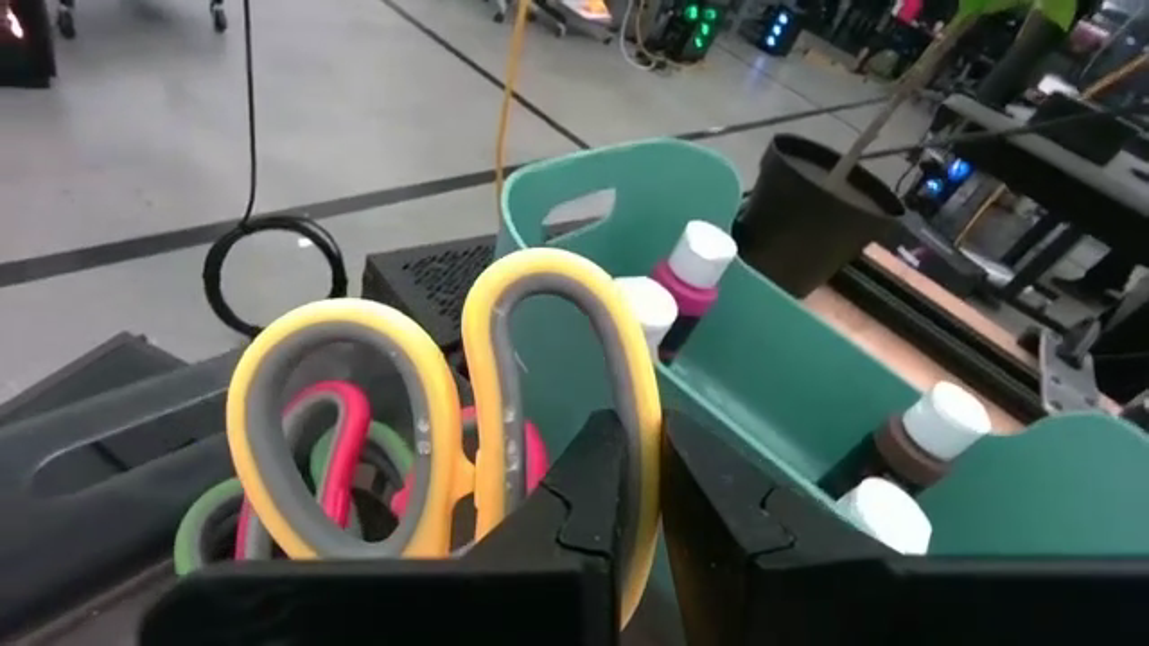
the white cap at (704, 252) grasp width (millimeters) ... 26
